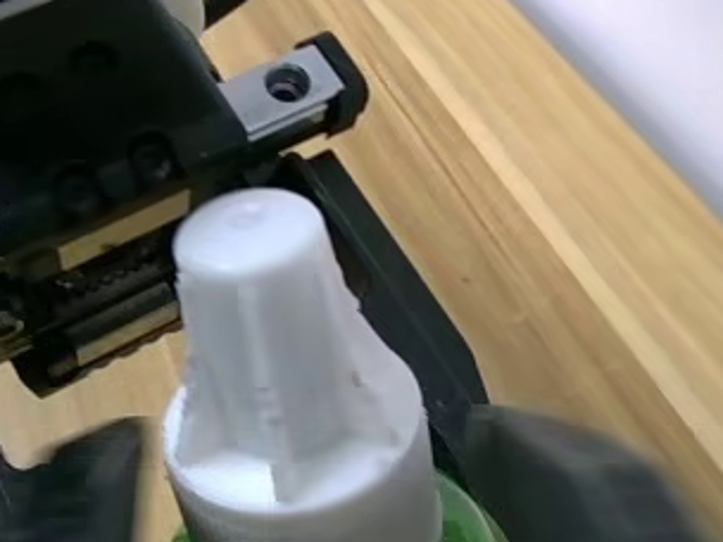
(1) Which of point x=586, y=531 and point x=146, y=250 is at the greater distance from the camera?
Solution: Point x=146, y=250.
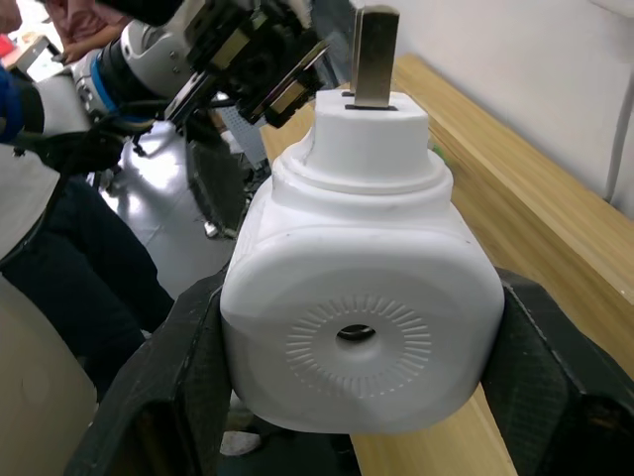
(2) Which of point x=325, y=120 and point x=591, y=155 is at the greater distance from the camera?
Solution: Point x=591, y=155.
